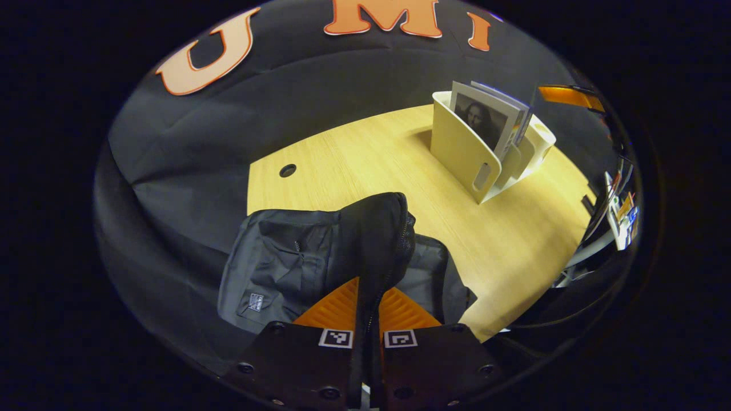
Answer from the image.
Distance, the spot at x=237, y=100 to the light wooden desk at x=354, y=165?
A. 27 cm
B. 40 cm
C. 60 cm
B.
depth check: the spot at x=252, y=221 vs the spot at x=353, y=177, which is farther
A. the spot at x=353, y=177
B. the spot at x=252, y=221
A.
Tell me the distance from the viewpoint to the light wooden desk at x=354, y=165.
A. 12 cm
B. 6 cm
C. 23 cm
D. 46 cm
D.
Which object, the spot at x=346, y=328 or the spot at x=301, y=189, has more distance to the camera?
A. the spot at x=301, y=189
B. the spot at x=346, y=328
A.
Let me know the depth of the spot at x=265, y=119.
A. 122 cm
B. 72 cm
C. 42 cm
C.
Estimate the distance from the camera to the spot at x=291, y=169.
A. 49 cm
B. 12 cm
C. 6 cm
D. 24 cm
A.
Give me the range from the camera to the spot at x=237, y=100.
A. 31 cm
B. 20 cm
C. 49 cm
A.
